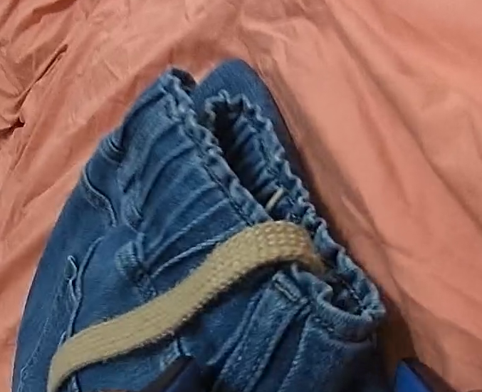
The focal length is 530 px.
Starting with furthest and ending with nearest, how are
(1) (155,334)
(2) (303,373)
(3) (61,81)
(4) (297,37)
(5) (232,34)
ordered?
1. (3) (61,81)
2. (5) (232,34)
3. (4) (297,37)
4. (1) (155,334)
5. (2) (303,373)

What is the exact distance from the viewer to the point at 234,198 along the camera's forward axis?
171mm

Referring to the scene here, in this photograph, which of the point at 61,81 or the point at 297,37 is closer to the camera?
the point at 297,37

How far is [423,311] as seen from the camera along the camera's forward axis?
0.138 metres

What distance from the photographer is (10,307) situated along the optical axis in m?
0.541

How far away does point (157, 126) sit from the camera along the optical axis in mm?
226

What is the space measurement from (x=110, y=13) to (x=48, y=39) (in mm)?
310

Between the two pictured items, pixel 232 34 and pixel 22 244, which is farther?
pixel 22 244

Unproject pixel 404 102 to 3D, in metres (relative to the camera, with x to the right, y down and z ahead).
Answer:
(0.052, -0.031, 0.164)

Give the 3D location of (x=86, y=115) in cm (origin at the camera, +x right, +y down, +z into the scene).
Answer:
(-16.8, -8.8, 55.5)

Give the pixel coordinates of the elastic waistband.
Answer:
(235, 161)

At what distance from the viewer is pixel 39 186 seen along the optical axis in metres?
0.628

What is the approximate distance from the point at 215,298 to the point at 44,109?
2.294ft

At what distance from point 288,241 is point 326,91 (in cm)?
8.9

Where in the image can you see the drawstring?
(178,303)

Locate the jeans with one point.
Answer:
(292, 382)

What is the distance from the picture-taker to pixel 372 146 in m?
0.175

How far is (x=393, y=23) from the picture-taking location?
18.9 centimetres

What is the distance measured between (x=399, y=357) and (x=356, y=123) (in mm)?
85

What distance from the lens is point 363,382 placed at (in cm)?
12.8
